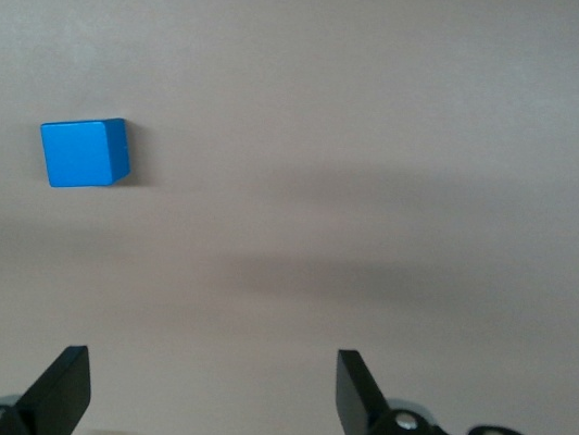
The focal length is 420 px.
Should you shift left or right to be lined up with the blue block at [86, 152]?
I'm going with left.
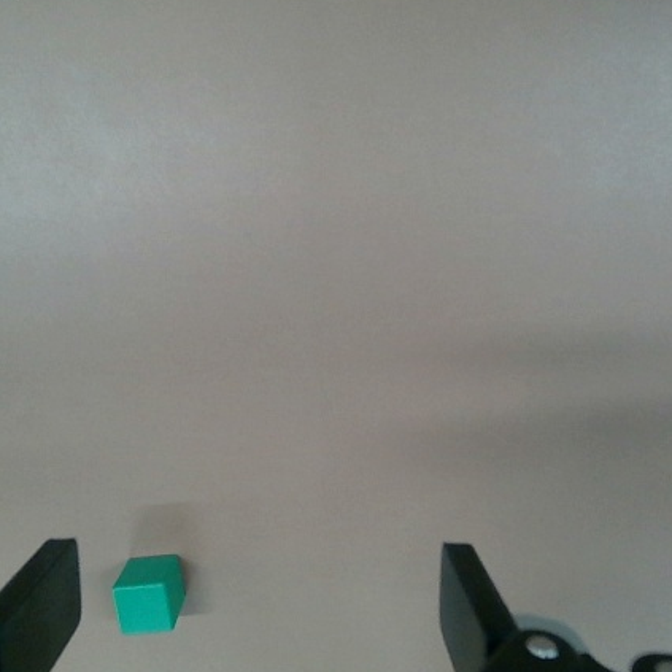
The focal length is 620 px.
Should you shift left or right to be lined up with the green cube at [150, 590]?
I'm going with left.
